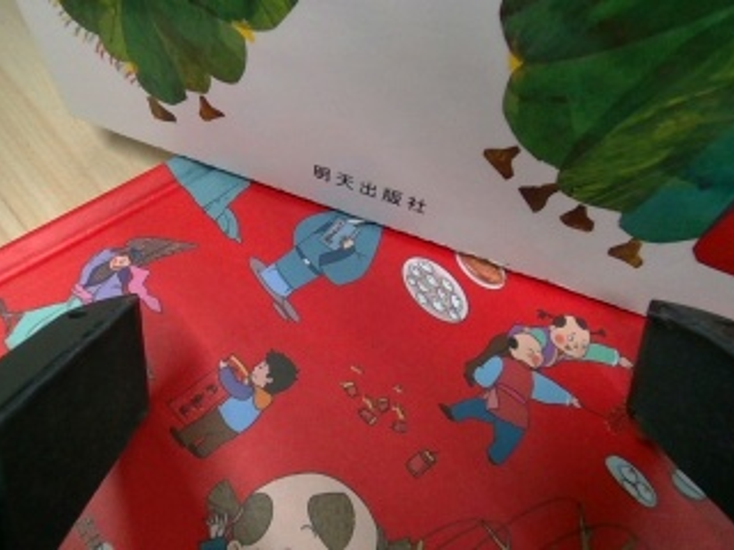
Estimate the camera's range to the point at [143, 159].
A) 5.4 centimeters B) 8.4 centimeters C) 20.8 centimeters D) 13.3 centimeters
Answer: D
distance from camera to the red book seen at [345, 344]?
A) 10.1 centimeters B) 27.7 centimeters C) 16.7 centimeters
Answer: A
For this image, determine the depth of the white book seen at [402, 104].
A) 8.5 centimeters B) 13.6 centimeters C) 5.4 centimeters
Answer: A
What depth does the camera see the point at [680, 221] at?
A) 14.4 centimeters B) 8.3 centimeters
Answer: B
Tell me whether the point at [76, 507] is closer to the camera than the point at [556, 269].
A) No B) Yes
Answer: B
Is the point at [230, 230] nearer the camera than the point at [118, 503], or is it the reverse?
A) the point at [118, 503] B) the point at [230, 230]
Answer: A
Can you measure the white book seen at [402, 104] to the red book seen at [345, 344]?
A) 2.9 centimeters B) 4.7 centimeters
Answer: B
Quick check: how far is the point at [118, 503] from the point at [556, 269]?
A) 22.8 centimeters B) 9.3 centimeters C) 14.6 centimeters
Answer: B
